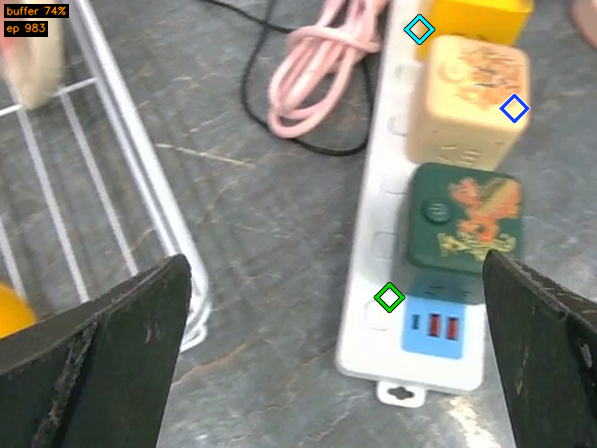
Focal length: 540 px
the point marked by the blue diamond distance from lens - 278mm
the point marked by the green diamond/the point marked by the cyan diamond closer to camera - the point marked by the green diamond
